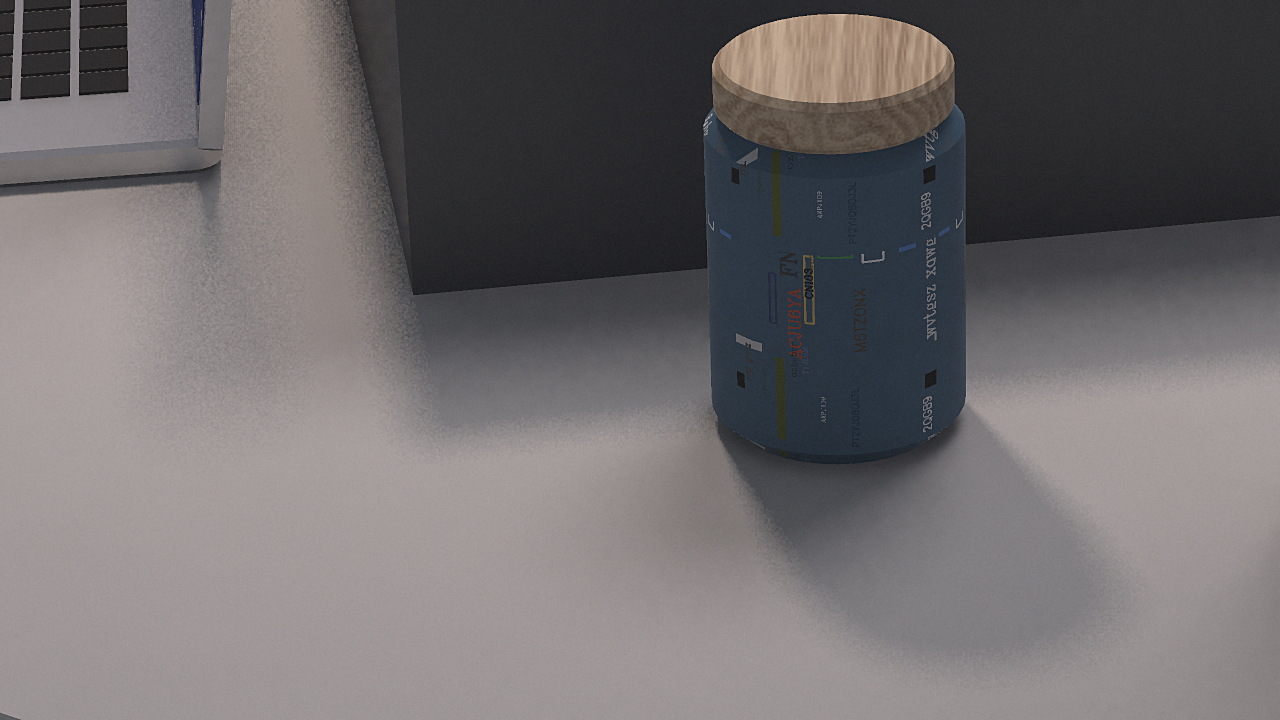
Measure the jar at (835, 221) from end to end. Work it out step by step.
True size ≈ 12.5 cm
Edge pixels: (832, 14), (839, 463)
Size in pixels = √((839 - 832)² + (463 - 14)²) = 449 px
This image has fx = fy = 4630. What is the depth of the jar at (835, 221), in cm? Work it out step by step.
Distance from the camera = focal length · true size / size in pixels = 4630 · 12.5 / 449 = 128.9 cm
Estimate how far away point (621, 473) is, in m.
1.283
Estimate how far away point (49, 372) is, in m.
1.352
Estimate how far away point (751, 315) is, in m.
1.267
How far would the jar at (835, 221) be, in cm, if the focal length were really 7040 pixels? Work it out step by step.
Distance from the camera = focal length · true size / size in pixels = 7040 · 12.5 / 449 = 196.0 cm
